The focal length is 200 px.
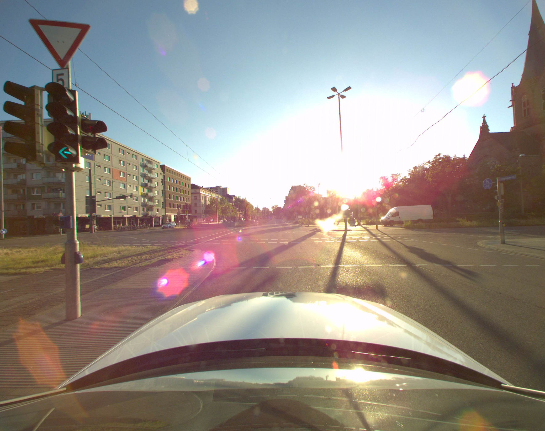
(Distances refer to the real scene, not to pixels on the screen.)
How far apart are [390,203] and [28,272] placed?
285 ft

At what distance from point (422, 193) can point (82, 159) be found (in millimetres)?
62702

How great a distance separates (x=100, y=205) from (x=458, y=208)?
102994 millimetres

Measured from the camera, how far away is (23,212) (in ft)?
121

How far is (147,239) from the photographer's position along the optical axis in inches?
659

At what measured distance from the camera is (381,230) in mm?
19100

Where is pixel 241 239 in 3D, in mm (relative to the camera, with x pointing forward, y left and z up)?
(14759, 2559, -1793)

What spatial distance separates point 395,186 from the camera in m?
79.3

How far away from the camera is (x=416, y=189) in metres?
51.0

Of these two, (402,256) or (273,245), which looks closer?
(402,256)

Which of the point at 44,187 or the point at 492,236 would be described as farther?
the point at 44,187

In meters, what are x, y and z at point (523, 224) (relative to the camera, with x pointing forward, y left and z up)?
(20.25, -24.58, -1.00)

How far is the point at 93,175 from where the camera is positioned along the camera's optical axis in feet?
140

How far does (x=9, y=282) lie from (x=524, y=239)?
73.4ft

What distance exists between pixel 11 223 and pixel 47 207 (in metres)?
7.83

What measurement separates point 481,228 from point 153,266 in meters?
26.3

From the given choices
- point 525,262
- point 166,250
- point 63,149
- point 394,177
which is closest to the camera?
point 63,149

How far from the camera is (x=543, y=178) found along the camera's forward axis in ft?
119

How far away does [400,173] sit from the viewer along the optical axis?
7982 cm

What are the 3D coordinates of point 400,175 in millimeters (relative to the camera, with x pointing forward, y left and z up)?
(79608, -48374, 15088)

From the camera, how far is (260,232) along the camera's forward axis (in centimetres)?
2181

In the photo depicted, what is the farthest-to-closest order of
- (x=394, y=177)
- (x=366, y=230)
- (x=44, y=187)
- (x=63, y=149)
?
(x=394, y=177) > (x=44, y=187) > (x=366, y=230) > (x=63, y=149)

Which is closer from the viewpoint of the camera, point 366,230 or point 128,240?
point 128,240
